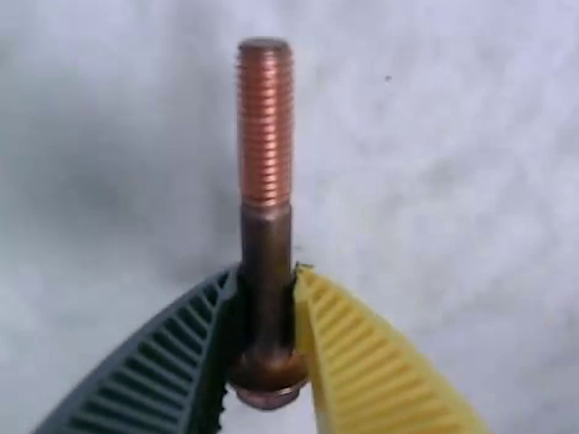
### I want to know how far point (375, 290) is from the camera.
0.149 metres.

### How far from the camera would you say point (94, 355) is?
0.164 metres.

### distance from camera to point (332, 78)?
0.116 metres.

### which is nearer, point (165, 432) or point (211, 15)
Point (165, 432).

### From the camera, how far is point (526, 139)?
0.123 metres.

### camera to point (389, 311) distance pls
0.154 metres.

